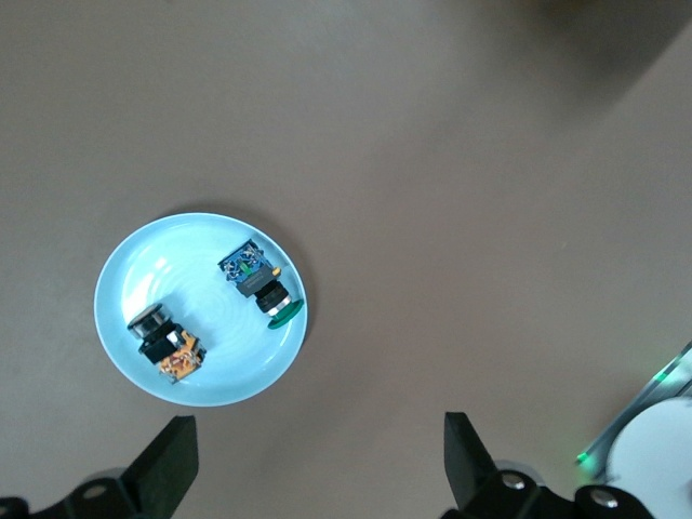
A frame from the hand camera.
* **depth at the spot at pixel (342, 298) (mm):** 412
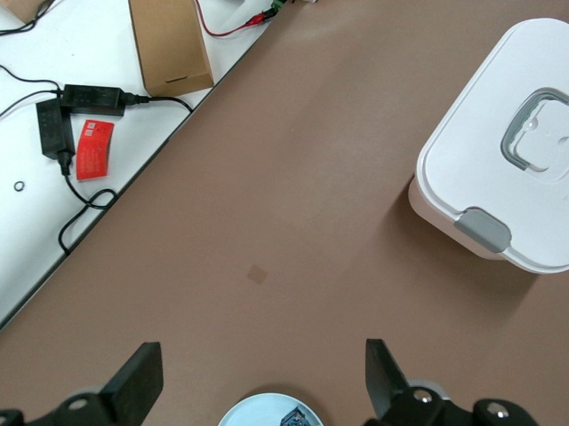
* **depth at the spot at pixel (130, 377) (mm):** 120
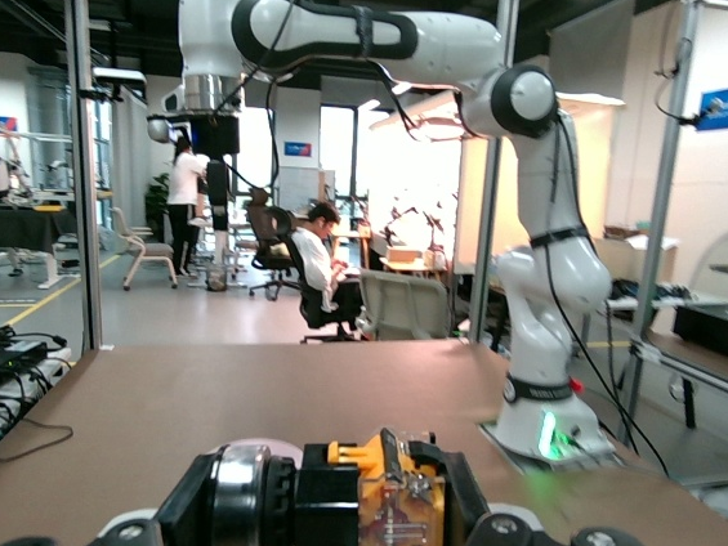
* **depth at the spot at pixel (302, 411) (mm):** 1107
